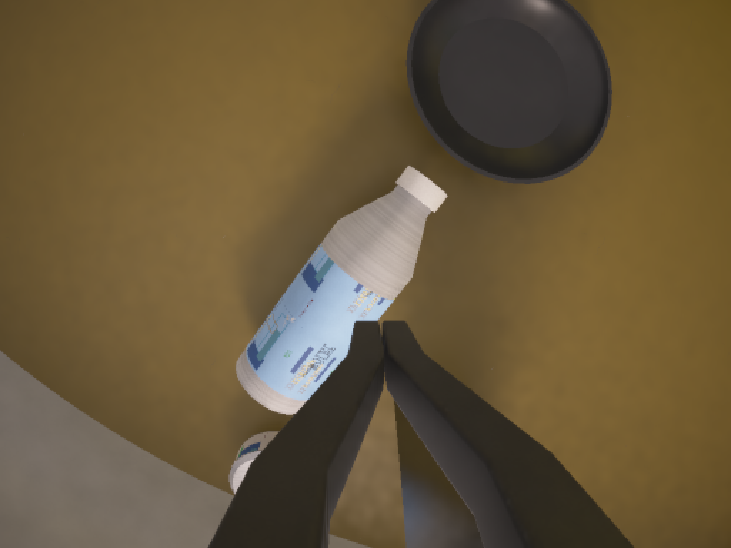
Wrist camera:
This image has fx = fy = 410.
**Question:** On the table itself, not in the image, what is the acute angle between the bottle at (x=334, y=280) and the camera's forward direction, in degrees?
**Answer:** 34

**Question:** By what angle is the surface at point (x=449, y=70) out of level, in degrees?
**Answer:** 0

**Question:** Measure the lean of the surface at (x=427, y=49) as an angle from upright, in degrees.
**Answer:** 46

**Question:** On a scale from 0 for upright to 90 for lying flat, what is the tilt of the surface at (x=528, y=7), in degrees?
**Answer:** 47

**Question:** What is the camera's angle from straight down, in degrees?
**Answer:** 14

